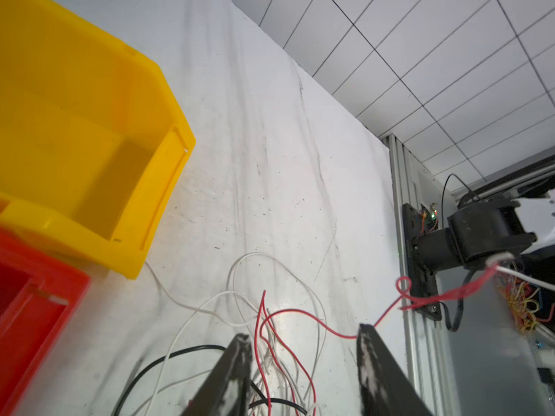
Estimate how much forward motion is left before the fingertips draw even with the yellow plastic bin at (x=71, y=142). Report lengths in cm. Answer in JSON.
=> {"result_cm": 11.4}
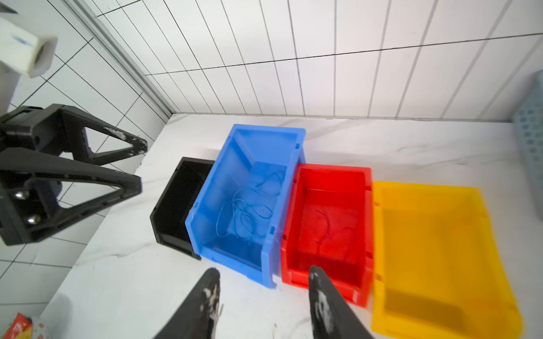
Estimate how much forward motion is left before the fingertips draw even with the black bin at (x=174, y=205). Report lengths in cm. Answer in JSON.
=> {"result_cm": 28.7}
